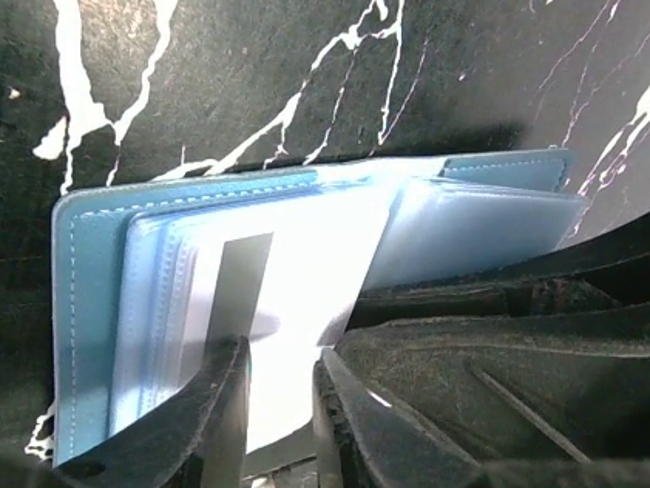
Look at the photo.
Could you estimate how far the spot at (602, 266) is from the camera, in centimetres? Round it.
17 centimetres.
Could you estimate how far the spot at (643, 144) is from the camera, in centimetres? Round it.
25 centimetres.
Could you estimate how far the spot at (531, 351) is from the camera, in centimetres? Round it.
16 centimetres.
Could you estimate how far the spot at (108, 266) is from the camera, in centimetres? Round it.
12 centimetres.
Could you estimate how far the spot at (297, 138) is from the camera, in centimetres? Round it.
13 centimetres.
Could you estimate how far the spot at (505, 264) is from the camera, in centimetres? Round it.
20 centimetres.
